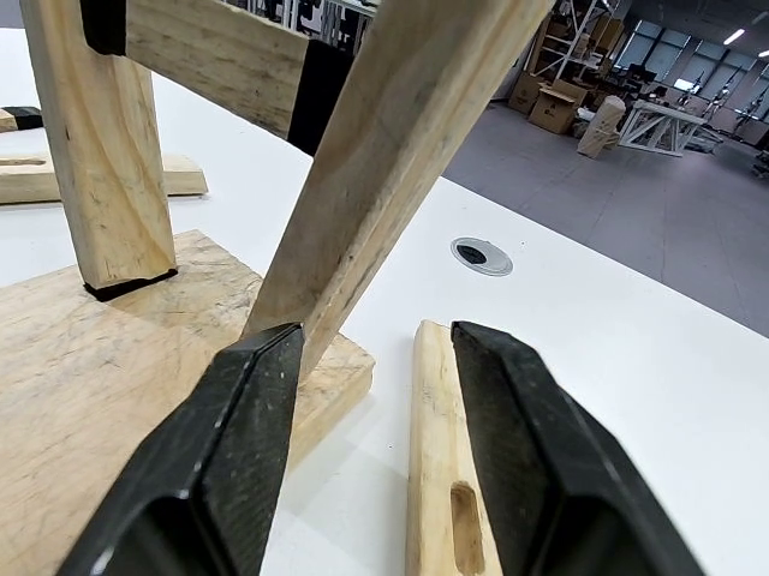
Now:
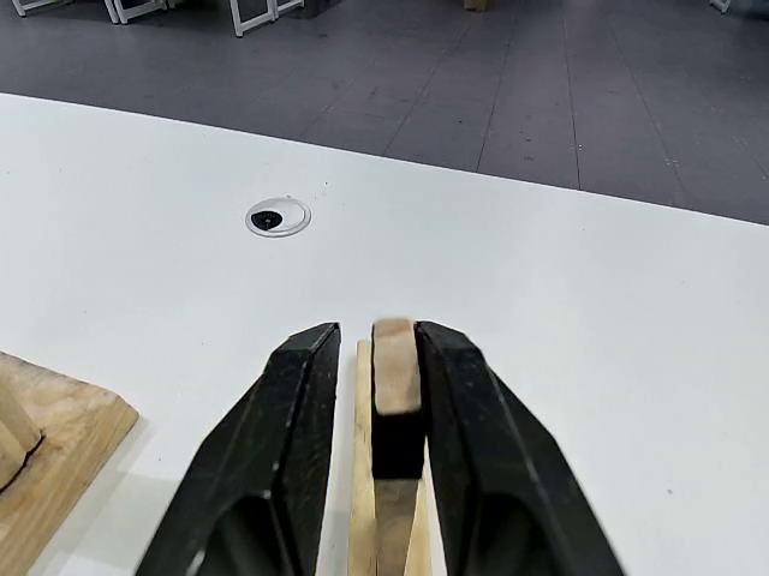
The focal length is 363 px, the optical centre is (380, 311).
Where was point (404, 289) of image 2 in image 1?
[617, 369]
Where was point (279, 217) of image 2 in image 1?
[483, 257]
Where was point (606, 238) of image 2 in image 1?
out of view
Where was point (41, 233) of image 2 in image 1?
[272, 192]
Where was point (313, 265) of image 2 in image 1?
[519, 311]
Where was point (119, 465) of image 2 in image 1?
[348, 434]
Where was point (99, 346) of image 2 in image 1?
hidden
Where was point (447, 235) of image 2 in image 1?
[651, 332]
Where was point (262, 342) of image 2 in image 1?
hidden
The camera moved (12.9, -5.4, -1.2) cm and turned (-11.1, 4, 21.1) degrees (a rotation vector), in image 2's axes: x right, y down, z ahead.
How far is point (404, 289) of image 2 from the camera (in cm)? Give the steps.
In image 1: (617, 369)
Lens distortion: small
With the camera's turn undone = (617, 369) rotated by (11.1, -4, -21.1) degrees = (577, 217)
Shift in x = 577 - 404 = 173 px
Pixels from centre = 577 - 380 = 197 px
Depth = (focal length * move right - pixels from centre * move ahead) / shift = (363 * 12.9 - 197 * (-1.2)) / 173 = (4682.7 - (-236.4)) / 173 = 4919.1 / 173 = 28.4 cm
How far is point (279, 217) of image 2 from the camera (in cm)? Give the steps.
In image 1: (483, 257)
Lens distortion: small
With the camera's turn undone = (483, 257) rotated by (11.1, -4, -21.1) degrees = (421, 154)
Shift in x = 421 - 279 = 142 px
Pixels from centre = 421 - 380 = 41 px
Depth = (focal length * move right - pixels from centre * move ahead) / shift = (363 * 12.9 - 41 * (-1.2)) / 142 = (4682.7 - (-49.2)) / 142 = 4731.9 / 142 = 33.3 cm
